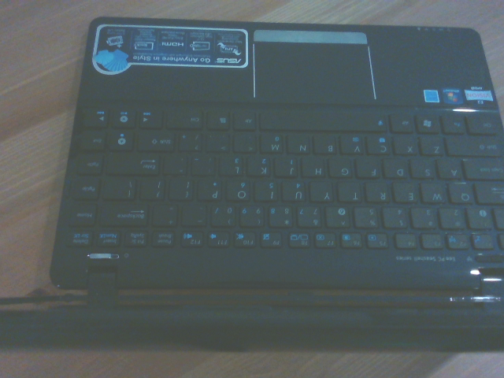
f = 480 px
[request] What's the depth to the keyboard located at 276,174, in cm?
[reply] Around 30.2 centimeters.
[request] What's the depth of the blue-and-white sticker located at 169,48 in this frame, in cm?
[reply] Estimated at 33.1 centimeters.
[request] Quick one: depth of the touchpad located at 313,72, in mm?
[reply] Depth: 330 millimeters.
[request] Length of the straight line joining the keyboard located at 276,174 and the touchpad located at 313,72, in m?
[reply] Around 0.082 meters.
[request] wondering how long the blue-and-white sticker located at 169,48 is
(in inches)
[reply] Somewhere around 4.1 inches.
